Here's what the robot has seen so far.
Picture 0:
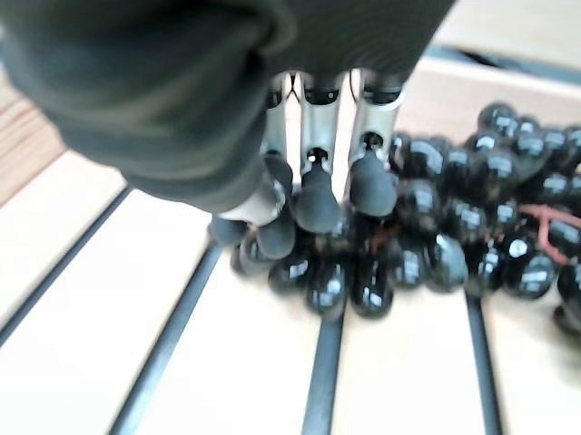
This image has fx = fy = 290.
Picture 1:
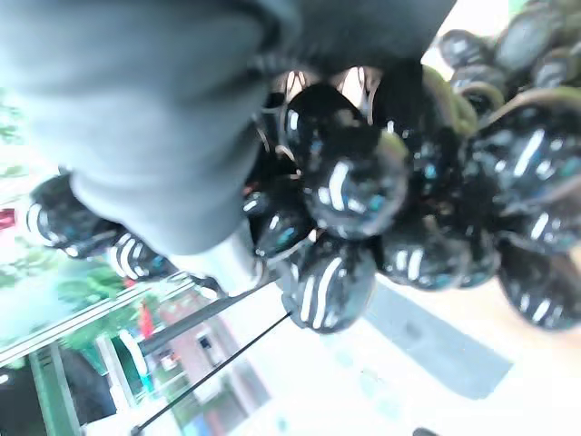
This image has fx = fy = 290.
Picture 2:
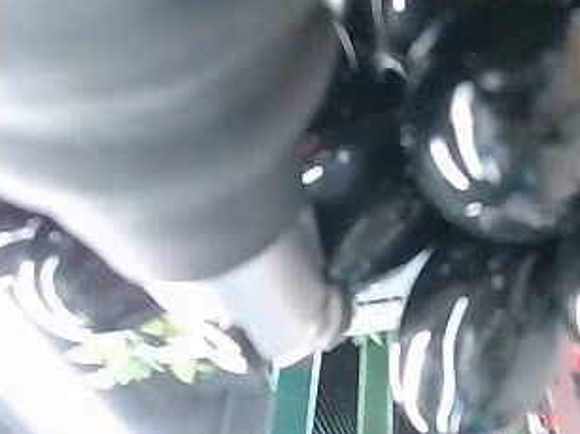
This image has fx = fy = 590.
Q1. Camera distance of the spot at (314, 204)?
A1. 9.3 cm.

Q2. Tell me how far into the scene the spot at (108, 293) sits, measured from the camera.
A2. 10.6 cm.

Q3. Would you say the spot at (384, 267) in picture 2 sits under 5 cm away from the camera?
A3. No.

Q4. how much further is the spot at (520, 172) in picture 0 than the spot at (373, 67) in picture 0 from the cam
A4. 6.2 cm.

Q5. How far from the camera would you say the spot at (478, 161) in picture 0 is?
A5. 13.5 cm.

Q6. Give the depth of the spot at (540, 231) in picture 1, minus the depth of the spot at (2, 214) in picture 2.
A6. -3.2 cm.

